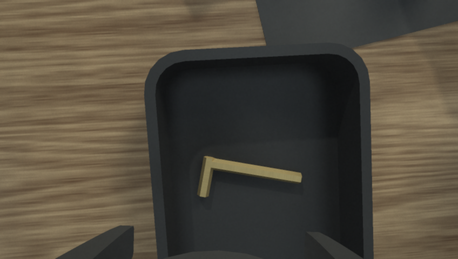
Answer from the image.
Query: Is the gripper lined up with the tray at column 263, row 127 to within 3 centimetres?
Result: nope
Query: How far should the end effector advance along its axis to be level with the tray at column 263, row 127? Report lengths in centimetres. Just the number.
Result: 7.7
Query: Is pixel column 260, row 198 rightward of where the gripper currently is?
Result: yep
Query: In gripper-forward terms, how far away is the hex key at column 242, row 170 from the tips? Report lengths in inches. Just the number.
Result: 2.7
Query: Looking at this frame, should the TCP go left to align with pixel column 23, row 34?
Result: yep
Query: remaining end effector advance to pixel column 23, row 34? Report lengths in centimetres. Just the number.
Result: 7.4
